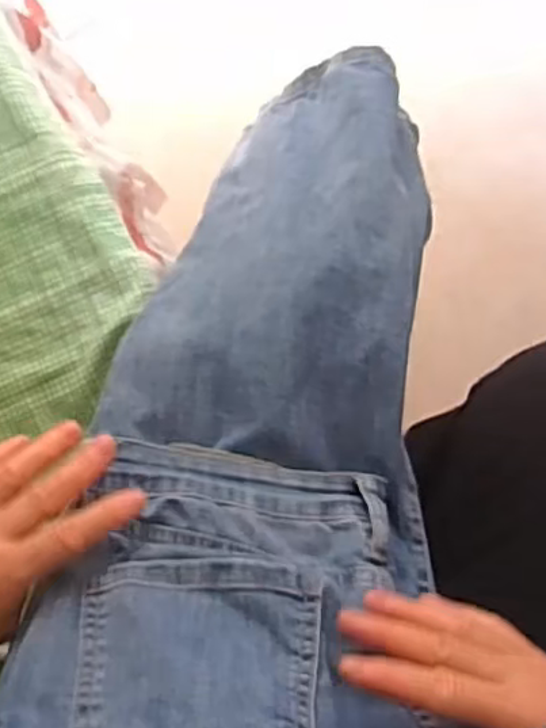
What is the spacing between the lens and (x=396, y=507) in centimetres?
50.3

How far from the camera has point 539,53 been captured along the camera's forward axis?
1.041m

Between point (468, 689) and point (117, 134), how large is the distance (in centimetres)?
88.9

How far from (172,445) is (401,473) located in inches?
5.62

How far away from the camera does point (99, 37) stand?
1.070 meters

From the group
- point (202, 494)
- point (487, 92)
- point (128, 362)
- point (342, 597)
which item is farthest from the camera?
point (487, 92)

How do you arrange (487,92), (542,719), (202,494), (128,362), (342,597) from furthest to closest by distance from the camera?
(487,92), (128,362), (202,494), (342,597), (542,719)

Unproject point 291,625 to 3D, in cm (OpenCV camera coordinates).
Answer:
(1.0, 12.8, 38.8)

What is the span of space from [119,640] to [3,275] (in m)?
0.296

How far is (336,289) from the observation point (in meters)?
0.518

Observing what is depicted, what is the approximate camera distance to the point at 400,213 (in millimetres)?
547

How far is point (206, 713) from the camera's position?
0.324m

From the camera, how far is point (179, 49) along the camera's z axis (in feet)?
3.577

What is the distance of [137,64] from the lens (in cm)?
108.4

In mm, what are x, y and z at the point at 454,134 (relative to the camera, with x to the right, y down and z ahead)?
(216, -270, 1069)

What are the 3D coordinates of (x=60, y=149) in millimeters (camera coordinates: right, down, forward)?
(-151, -148, 592)

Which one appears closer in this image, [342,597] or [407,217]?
[342,597]

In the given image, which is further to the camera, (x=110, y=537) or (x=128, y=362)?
(x=128, y=362)

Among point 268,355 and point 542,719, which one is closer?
point 542,719

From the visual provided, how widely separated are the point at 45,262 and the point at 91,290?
3.7 cm

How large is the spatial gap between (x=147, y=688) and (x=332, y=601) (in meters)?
0.108

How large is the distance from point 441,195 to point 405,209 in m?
0.556

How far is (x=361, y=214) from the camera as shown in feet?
1.768
